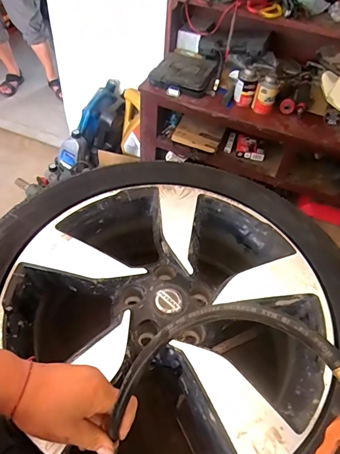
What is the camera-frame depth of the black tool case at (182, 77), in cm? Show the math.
Edge pixels: (153, 69), (209, 83)
Actual span parallel to the image plane ≈ 19.5 cm
Span in the image = √((209 − 153)² + (83 − 69)²) = 58 px
Focal length ≈ 360 px
Distance = focal length × actual span / span in the image = 360 × 19.5 / 58 = 121.0 cm
